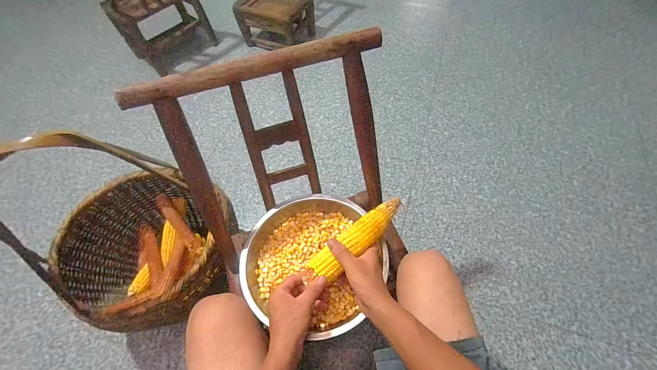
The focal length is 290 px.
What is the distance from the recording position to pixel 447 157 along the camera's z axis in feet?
3.534

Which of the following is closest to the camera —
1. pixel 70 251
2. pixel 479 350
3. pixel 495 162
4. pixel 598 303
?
pixel 479 350

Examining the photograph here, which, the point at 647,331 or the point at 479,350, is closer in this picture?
the point at 479,350

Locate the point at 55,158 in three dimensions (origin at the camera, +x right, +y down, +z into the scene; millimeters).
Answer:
(-1123, -110, 1194)

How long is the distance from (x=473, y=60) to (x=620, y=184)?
2.388 ft

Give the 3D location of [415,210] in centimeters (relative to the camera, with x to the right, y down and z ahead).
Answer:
(29.7, 8.6, 98.7)

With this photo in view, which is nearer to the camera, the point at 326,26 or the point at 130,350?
the point at 130,350

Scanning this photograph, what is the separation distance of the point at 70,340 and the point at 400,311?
3.297 feet

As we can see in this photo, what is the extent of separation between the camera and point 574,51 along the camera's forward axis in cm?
125.9

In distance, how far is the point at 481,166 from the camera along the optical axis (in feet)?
3.424

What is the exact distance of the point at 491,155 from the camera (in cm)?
105.7

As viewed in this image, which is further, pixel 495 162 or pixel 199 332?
pixel 495 162

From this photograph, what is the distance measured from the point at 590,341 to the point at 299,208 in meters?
0.851

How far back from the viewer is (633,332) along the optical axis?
2.530 ft

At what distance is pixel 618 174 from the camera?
97.9cm

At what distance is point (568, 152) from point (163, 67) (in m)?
1.709

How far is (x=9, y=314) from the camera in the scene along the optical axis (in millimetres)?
906

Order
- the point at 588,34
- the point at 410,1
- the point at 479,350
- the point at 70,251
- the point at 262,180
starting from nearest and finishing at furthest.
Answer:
the point at 479,350, the point at 262,180, the point at 70,251, the point at 588,34, the point at 410,1

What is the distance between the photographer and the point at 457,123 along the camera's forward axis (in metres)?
1.153

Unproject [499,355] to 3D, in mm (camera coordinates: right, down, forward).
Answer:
(453, 451, 770)

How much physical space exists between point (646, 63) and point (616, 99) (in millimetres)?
217

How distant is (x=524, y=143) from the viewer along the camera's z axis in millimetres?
1072

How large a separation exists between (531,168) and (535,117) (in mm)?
240
